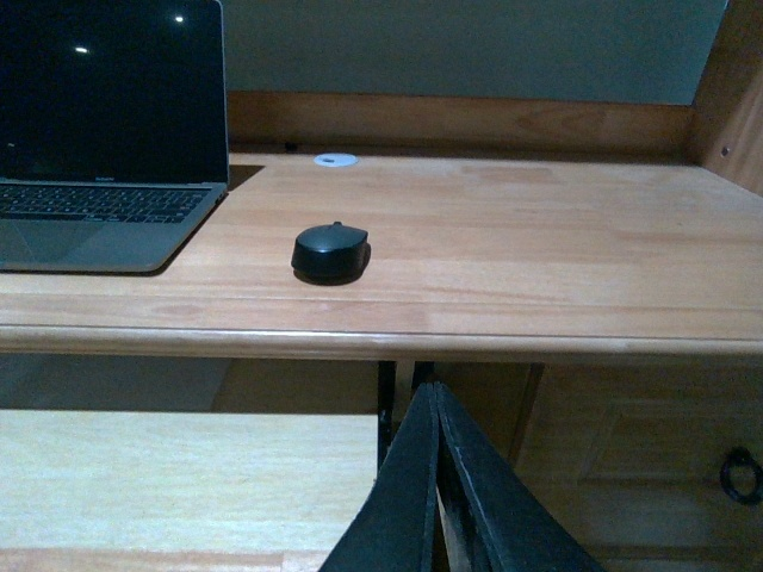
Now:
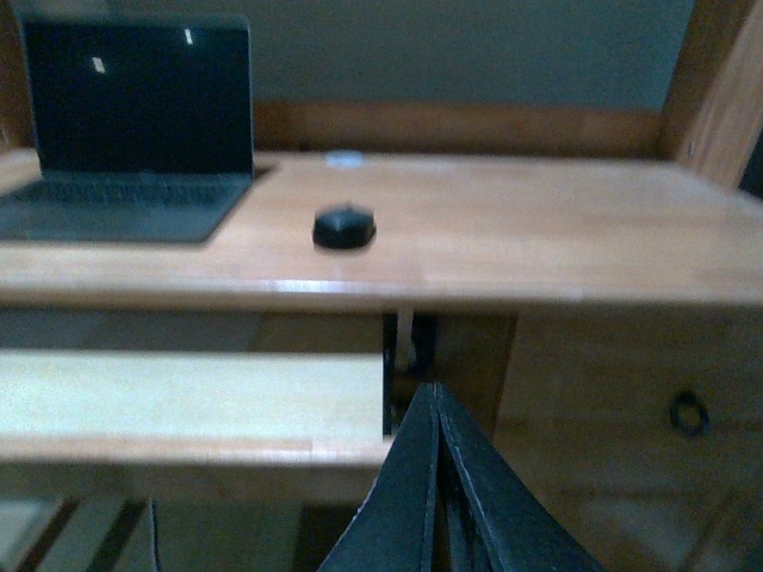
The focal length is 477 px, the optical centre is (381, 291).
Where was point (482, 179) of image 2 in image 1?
[491, 185]
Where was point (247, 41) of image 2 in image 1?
[218, 23]
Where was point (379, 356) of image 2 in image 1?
[374, 417]
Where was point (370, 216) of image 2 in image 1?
[362, 237]
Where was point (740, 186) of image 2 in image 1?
out of view
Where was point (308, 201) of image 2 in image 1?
[291, 214]
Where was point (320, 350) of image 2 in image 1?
[299, 407]
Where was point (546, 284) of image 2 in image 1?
[580, 330]
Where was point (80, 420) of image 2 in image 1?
out of view
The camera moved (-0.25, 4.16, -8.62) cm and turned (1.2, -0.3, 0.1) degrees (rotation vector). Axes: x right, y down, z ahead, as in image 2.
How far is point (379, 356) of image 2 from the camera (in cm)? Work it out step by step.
Match in image 1: (374, 417)
Lens distortion: small
With the camera's turn undone = (374, 417) rotated by (-1.2, 0.3, -0.1) degrees = (377, 428)
Shift in y = 428 - 356 = 72 px
Pixels from centre = 428 - 291 = 137 px
Depth = (focal length · move down - pixels from centre · move ahead) / shift = (477 · 4.16 - 137 · (-8.62)) / 72 = (1984.32 - (-1180.94)) / 72 = 3165.26 / 72 = 44.0 cm
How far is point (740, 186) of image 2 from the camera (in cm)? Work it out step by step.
Match in image 1: out of view, so can't triangulate
Depth ≈ 67.2 cm
